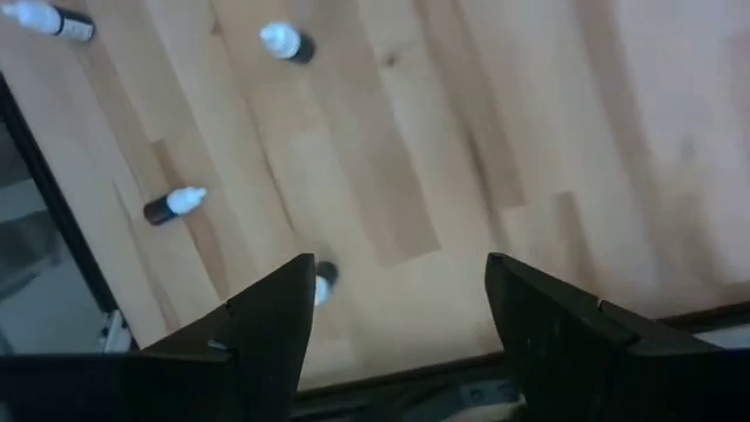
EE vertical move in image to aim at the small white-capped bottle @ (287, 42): up
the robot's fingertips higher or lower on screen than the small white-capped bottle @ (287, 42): lower
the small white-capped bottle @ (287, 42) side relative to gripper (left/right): left
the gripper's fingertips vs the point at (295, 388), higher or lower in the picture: higher
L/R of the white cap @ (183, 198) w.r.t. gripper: left
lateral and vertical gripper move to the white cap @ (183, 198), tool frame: 14.5 cm to the left; 3.1 cm down
